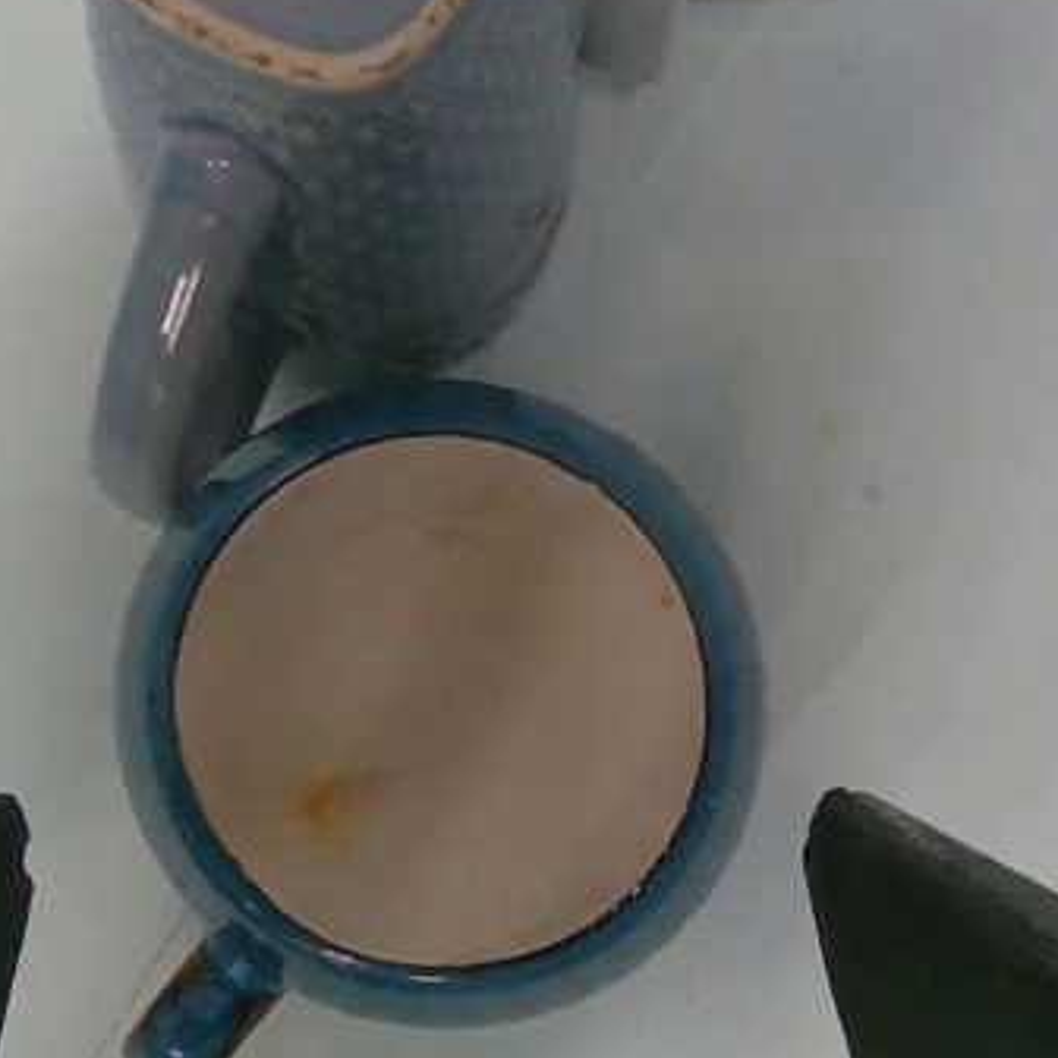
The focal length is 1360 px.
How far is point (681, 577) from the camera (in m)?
0.159
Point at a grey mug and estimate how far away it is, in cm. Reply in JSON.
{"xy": [329, 39], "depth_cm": 13.6}
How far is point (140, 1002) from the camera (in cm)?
22.0
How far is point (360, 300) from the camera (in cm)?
17.9
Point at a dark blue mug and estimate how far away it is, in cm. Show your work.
Position in the image: (442, 653)
Opposite edges: (430, 382), (448, 1021)
Size in the image = sqrt((448 - 430)**2 + (1021 - 382)**2) = 639 px
True size ~ 7.6 cm
Depth = focal length * true size / size in the image = 1360 * 7.6 / 639 = 16.2 cm
